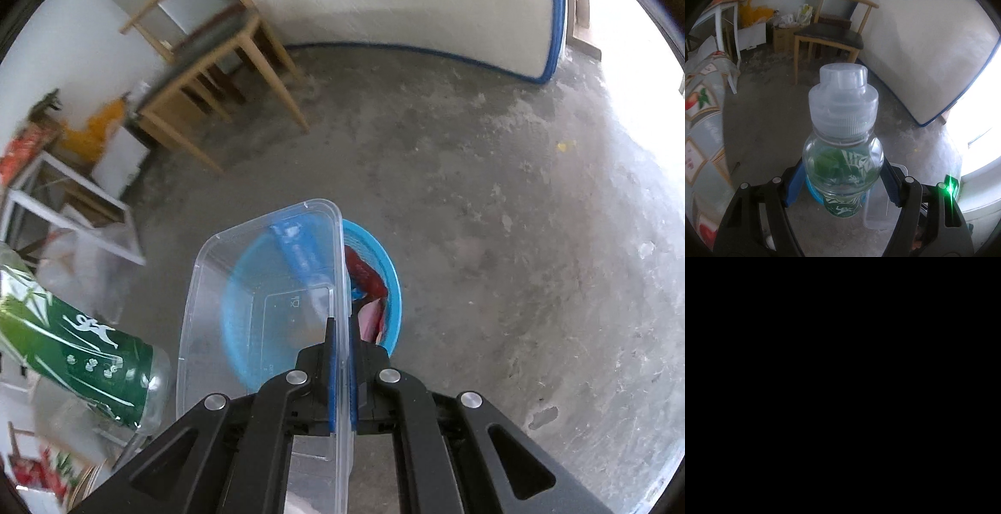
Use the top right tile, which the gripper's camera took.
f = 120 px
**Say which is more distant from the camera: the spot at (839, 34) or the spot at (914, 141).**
spot at (914, 141)

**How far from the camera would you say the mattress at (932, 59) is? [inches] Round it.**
26

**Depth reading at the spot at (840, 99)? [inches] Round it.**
3

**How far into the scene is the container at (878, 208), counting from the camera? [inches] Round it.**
21

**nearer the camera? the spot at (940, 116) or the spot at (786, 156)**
spot at (786, 156)

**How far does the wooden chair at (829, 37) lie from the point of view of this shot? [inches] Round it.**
21

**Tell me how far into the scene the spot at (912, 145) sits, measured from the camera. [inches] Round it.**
33

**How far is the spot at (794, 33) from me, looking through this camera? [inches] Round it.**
19

